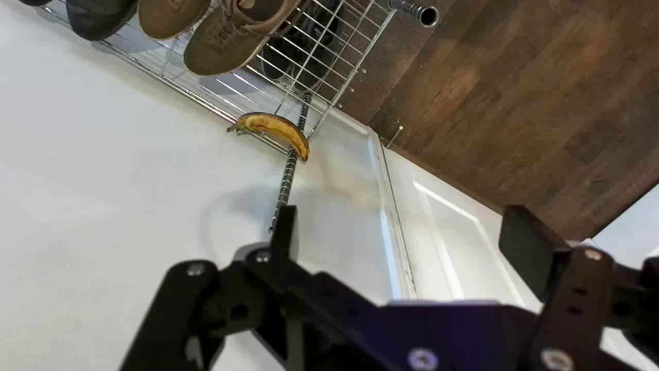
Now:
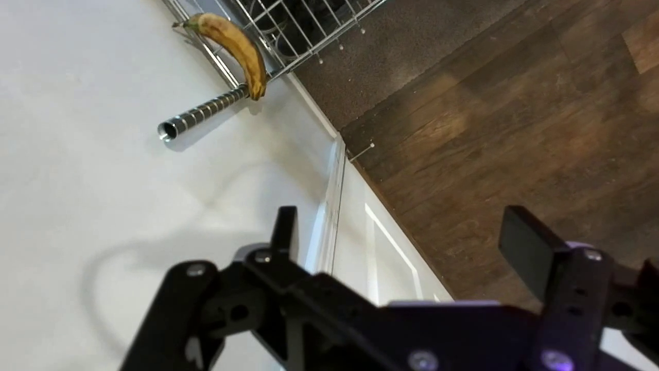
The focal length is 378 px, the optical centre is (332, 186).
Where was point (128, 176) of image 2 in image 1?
hidden
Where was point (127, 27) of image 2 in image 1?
[207, 155]
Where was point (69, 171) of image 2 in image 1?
hidden
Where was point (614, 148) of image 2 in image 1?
[628, 41]
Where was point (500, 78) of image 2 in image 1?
[494, 23]
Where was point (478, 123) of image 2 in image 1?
[488, 70]
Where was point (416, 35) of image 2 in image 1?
[404, 19]
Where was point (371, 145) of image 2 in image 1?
[401, 127]
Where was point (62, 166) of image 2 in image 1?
hidden
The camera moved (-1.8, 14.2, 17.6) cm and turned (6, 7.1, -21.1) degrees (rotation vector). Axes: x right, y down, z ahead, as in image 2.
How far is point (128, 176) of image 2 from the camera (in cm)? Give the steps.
Match in image 1: hidden, so can't triangulate
Depth: about 37.7 cm
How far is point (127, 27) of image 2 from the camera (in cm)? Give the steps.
Match in image 1: (207, 155)
Lens distortion: small
Without the rotation = (207, 155) rotated by (-6, -7.1, 21.1) degrees = (168, 140)
Shift in y = 140 - 27 = 113 px
Pixels from centre = 140 - 186 = -46 px
Depth = (focal length * move down - pixels from centre * move ahead) / shift = (378 * 14.2 - (-46) * 17.6) / 113 = (5367.6 - (-809.6)) / 113 = 6177.2 / 113 = 54.7 cm
